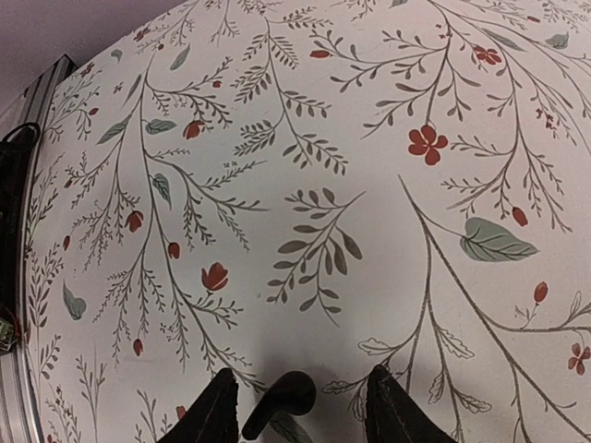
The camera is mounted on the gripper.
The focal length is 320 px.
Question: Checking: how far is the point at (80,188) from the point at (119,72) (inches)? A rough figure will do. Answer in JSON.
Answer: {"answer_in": 4}

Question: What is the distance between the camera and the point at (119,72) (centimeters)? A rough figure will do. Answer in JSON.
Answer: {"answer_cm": 20}

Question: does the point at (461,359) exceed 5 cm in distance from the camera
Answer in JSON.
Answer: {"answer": true}

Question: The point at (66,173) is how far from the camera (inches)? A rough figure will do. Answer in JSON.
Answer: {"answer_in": 7}

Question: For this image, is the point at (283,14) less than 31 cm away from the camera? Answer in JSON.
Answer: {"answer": true}

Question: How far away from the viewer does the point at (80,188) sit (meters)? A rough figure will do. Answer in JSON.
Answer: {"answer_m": 0.16}

